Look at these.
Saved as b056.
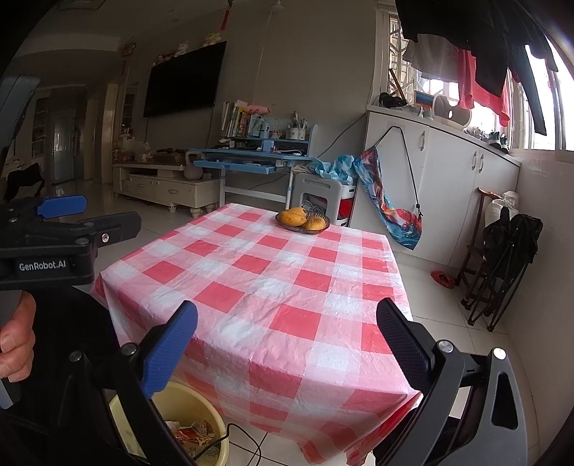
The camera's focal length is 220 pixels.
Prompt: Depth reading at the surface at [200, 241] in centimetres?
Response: 43.2

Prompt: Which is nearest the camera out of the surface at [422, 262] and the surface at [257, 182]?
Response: surface at [422, 262]

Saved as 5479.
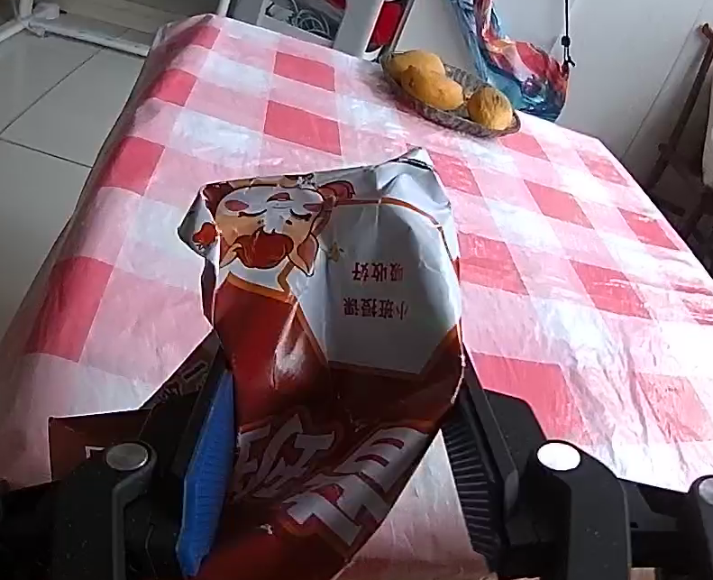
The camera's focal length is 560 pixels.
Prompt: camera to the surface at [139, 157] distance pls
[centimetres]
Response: 28.4

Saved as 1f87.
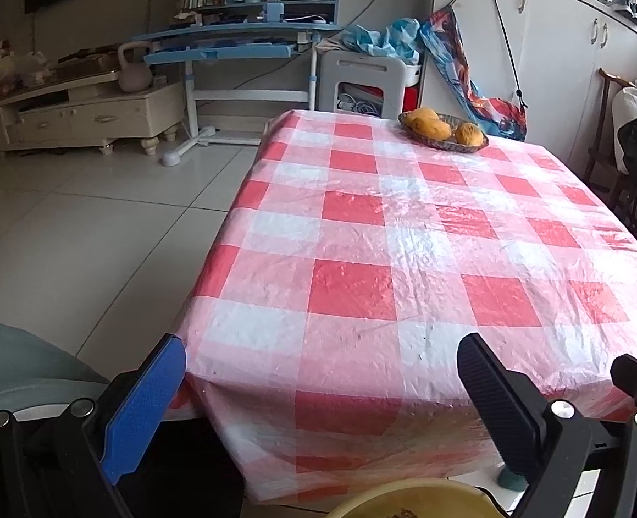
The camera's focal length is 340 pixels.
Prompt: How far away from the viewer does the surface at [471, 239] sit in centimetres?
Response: 28.8

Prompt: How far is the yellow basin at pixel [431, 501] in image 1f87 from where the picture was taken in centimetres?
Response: 29.2

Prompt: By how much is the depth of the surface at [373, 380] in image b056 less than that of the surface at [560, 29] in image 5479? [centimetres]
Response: 110.5

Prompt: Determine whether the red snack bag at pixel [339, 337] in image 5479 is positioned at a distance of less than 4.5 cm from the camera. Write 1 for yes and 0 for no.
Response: 0

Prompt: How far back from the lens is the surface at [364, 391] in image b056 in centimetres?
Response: 17.5

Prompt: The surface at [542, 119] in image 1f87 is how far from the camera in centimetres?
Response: 117.5

